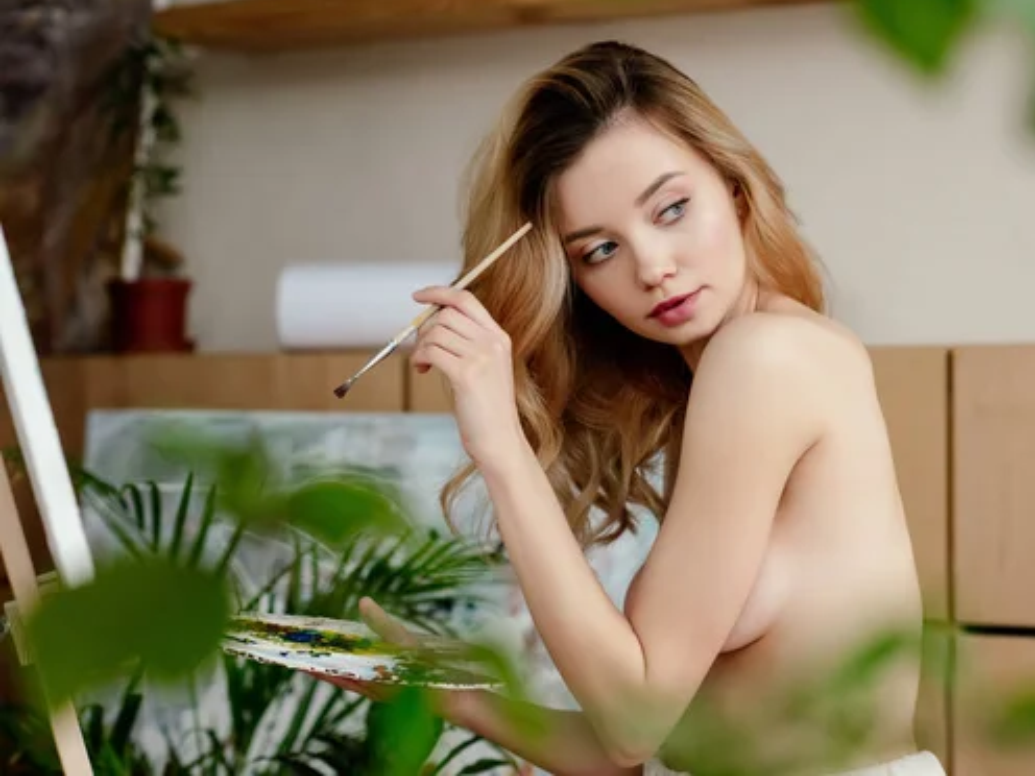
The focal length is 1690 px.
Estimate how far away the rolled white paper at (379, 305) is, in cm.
277.3
